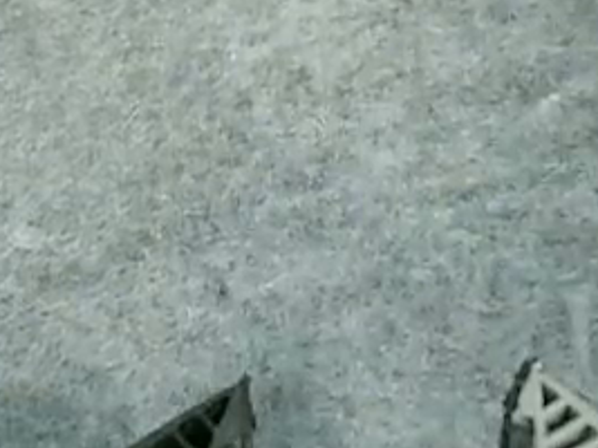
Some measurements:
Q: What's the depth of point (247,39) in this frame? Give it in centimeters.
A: That's 22.7 cm.
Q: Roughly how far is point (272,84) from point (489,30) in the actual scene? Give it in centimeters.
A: roughly 4.8 cm
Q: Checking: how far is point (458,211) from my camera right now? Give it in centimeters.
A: About 19.6 cm.
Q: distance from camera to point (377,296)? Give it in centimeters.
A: Its depth is about 18.9 cm.
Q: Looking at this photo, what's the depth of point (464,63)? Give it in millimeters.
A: Around 214 mm.
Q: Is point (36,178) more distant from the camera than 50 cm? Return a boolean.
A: false
